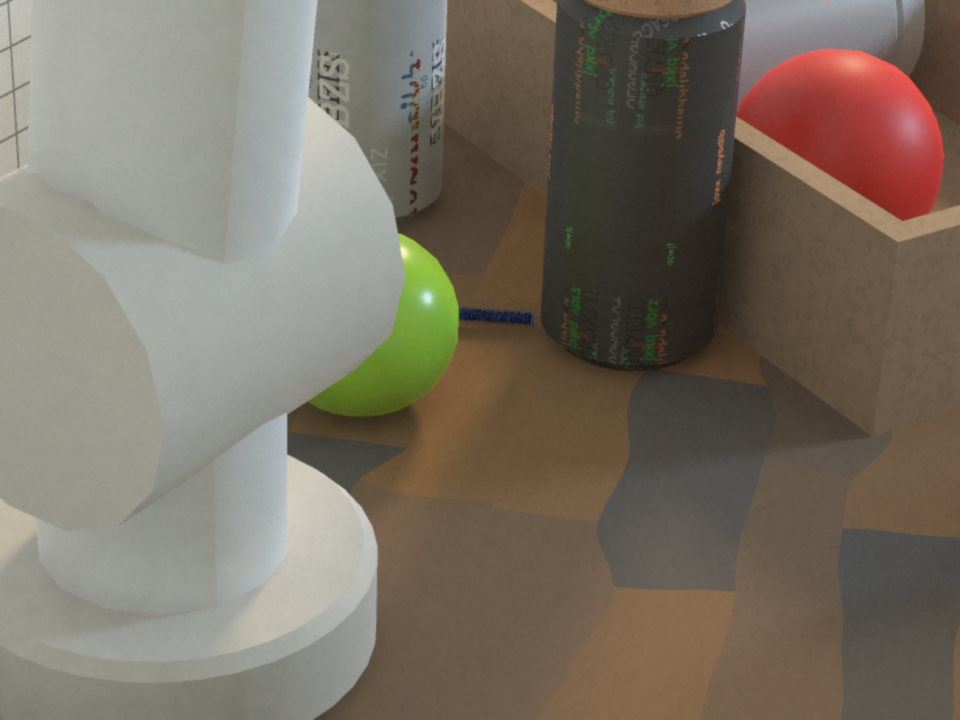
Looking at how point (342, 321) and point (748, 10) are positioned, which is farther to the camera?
point (748, 10)

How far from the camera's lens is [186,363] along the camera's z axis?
25.66 inches

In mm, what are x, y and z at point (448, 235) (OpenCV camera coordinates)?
(-12, -48, 994)

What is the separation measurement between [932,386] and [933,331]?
0.075 ft

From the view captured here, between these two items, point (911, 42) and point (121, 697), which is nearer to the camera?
point (121, 697)

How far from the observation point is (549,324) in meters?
0.915

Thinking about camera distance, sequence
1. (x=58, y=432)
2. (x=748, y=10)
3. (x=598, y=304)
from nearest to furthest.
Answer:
1. (x=58, y=432)
2. (x=598, y=304)
3. (x=748, y=10)

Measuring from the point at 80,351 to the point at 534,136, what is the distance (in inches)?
15.61

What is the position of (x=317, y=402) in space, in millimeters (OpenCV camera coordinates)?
(-54, 14, 860)

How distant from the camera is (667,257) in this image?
88.1cm

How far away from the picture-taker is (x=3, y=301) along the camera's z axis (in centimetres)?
66.4

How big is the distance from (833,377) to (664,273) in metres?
0.069

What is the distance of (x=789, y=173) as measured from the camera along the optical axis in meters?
0.881

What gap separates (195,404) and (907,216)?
369 millimetres

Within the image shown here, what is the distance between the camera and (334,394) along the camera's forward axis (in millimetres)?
852

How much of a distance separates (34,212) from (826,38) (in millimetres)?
467

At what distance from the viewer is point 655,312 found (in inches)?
35.10

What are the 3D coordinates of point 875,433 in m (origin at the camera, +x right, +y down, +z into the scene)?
(0.135, 0.025, 0.877)

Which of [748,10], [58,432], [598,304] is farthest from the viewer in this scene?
[748,10]

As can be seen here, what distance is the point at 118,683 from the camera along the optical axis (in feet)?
2.288

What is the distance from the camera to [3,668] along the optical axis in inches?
28.07

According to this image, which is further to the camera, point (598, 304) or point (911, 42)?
point (911, 42)

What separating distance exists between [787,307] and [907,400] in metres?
0.055
